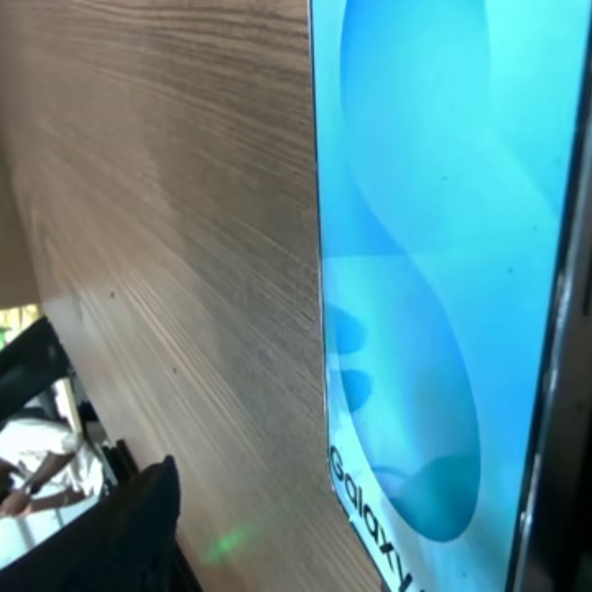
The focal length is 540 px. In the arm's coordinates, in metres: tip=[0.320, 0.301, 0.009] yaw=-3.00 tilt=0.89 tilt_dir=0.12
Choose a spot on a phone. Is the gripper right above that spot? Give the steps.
Phone: at (485, 96)
Where the gripper would land: (381, 467)
Offset right in the picture ≈ 0.017 m
Offset up in the picture ≈ 0.066 m
Picture right, in the arm's axes = (cos(yaw), sin(yaw)) = (cos(-3.00), sin(-3.00)) = (-0.990, -0.141)
Picture up, in the arm's axes = (-sin(yaw), cos(yaw)) = (0.141, -0.990)
Move = offset right × picture right + offset up × picture up = 0.017 × (-0.990, -0.141) + 0.066 × (0.141, -0.990) = (-0.008, -0.068) m
New position = tip + move = (0.320, 0.301) + (-0.008, -0.068) = (0.312, 0.233) m
Length of the move = √((-0.008)² + (-0.068)²) = 0.068 m
Lined up (within 0.02 m)? 0.068 ≥ 0.02, so no
